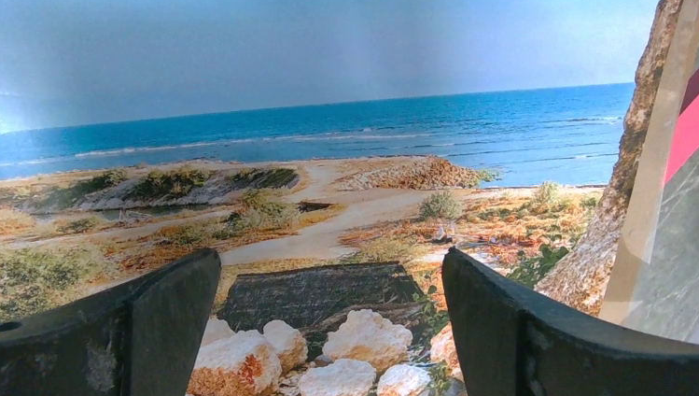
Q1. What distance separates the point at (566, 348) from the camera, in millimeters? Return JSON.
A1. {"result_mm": 67}

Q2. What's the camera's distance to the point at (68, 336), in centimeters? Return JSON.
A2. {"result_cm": 7.0}

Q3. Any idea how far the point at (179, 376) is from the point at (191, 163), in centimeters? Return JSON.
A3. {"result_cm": 6.7}

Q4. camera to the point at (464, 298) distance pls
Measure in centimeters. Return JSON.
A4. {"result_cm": 12.1}

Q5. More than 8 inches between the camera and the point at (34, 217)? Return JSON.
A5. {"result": false}

